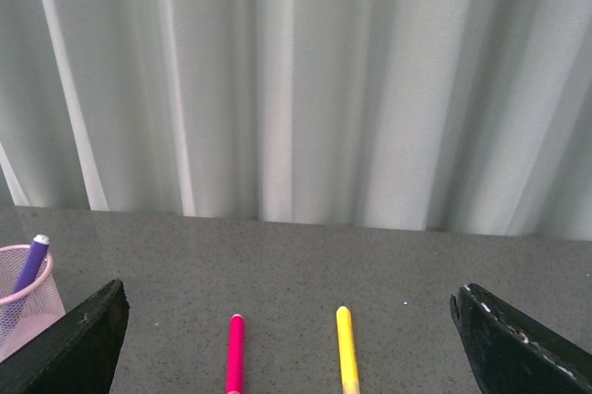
Input: do the fingertips overshoot the yellow marker at [349, 377] when the gripper goes 98 mm forward? Format: JSON
Output: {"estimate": false}
Input: State whether the yellow marker at [349, 377] appears to the left or right of the gripper in the photo. Format: JSON
Output: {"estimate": "right"}
Input: The pink pen at [233, 388] doesn't move. Which way, right or left, does the yellow marker at [349, 377] need to travel in the image to reach it? Format: JSON
Output: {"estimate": "left"}
Input: Does forward motion of 320 mm put the gripper's fingertips on the far side of the point level with the pink pen at [233, 388]? Format: JSON
Output: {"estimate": true}
